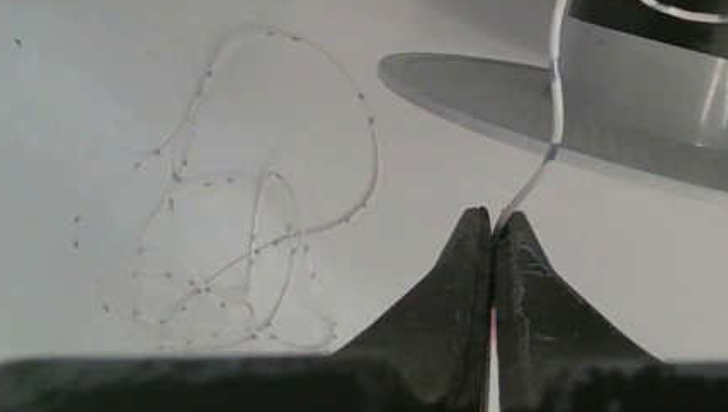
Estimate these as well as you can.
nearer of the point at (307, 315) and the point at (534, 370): the point at (534, 370)
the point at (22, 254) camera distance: 52.4 centimeters
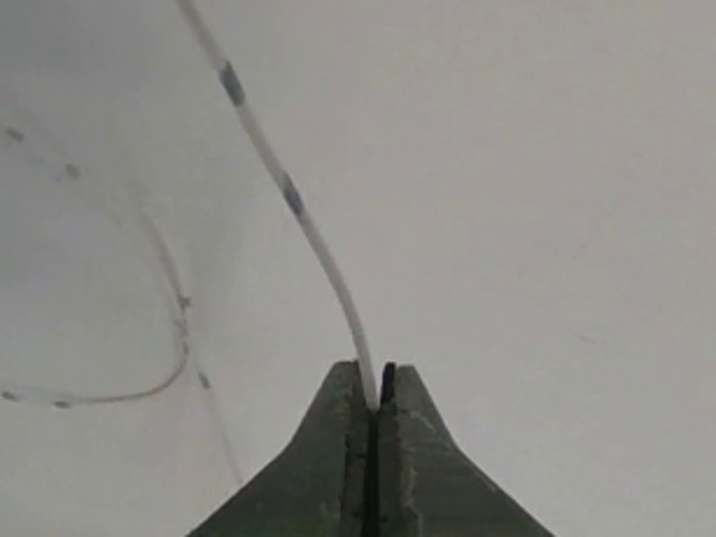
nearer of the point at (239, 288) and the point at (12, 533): the point at (239, 288)
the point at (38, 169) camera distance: 22.8 centimeters
